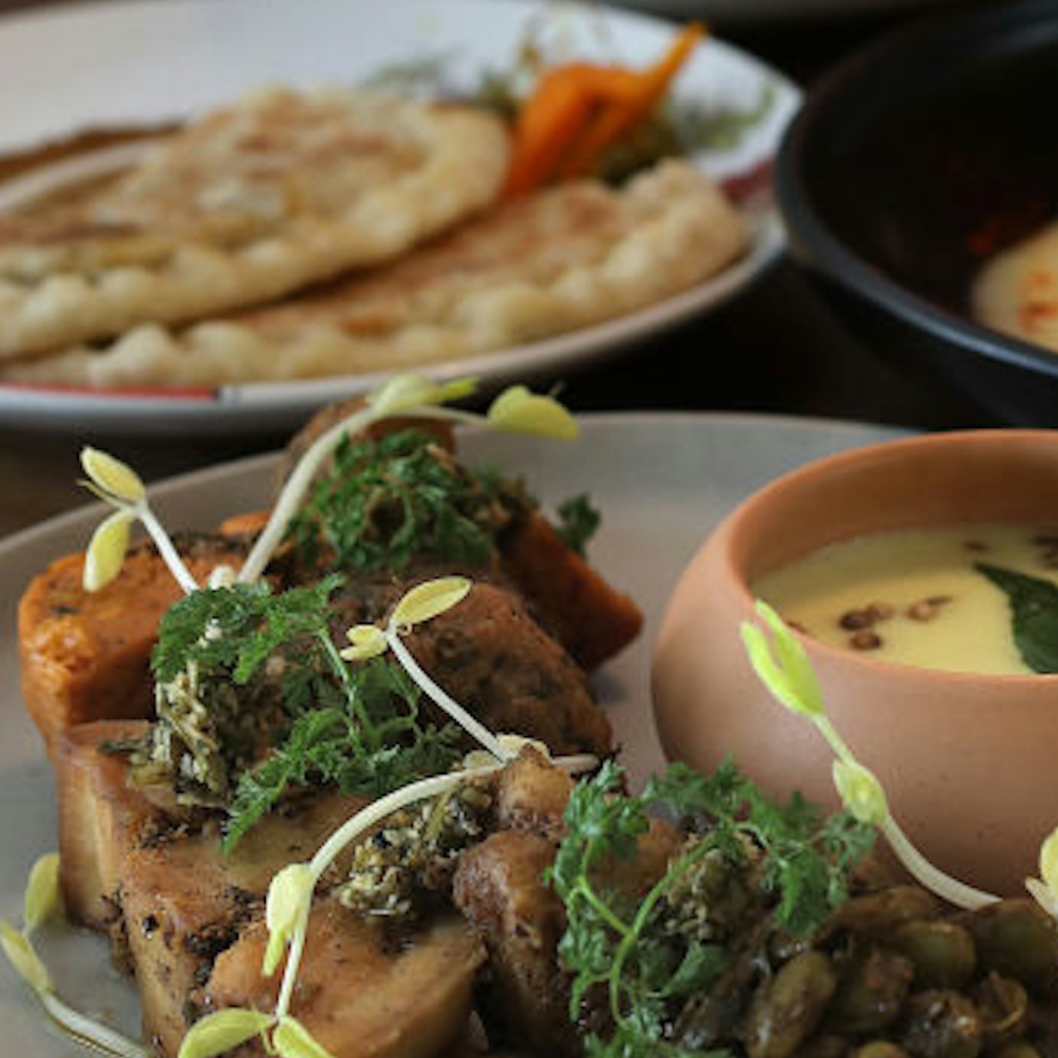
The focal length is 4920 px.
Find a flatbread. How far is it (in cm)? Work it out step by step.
Location: (446, 292)
Endpoints: (7, 374), (741, 217)
Span in the image = sqrt((741 - 7)^2 + (374 - 217)^2) = 751 px
Physical span ≈ 17.0 cm
Distance = focal length * physical span / span in the image = 4920 * 17.0 / 751 = 111.4 cm
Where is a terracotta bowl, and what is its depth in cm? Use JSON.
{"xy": [1042, 734], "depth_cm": 86.3}
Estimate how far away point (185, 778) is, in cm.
87.0
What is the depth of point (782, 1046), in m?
0.803
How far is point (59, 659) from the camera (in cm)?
90.8
